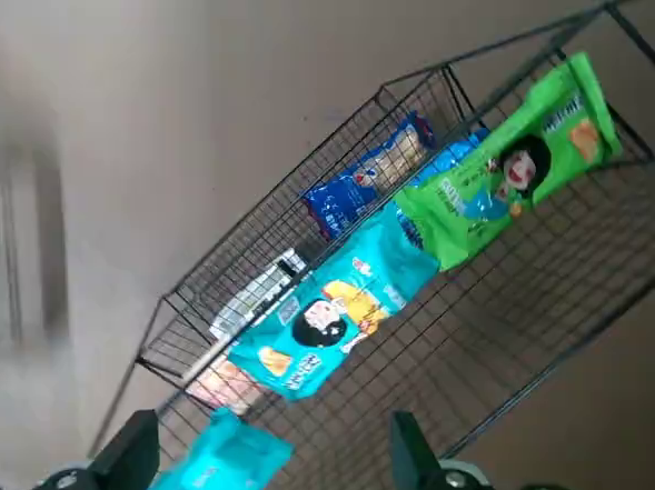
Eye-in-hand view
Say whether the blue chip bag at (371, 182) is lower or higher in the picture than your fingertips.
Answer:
The blue chip bag at (371, 182) is higher in the picture.
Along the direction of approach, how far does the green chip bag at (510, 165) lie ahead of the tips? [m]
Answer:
Looks like 0.078 m.
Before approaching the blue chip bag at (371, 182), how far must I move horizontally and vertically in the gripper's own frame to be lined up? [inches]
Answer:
In gripper coordinates, pointing the fingers straight at the blue chip bag at (371, 182) calls for a shift of 3.8 in to the right and 4.6 in up.
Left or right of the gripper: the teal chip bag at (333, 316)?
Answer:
From what I can see, right.
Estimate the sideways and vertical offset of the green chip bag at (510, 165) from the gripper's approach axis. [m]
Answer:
Move the gripper 0.117 m to the right and 0.099 m up.
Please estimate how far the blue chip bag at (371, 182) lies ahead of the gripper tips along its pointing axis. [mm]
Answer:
410 mm along the approach axis.
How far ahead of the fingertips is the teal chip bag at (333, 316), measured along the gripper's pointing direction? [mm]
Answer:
That'd be 84 mm.
